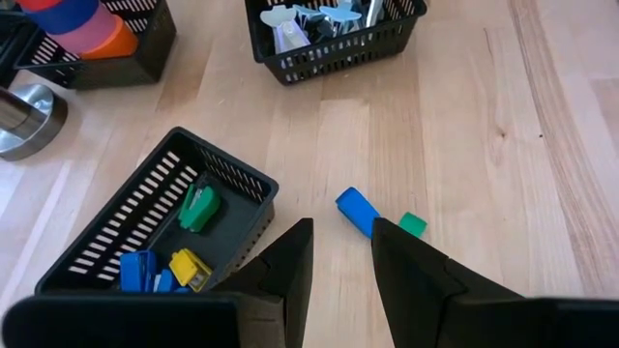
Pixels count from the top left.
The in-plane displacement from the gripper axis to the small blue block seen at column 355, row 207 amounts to 2.2 cm to the right and 4.8 cm down.
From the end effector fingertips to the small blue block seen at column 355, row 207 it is 13.2 cm.
